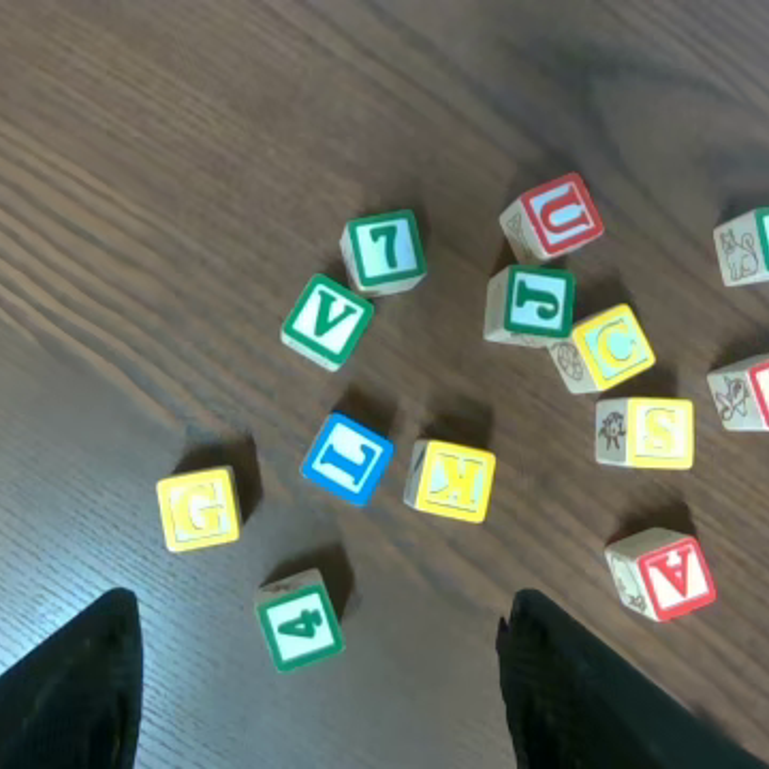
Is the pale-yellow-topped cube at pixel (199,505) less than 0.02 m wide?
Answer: No
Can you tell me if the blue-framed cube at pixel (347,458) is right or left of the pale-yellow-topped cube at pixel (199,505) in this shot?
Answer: right
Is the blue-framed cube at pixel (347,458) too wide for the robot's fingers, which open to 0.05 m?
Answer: No
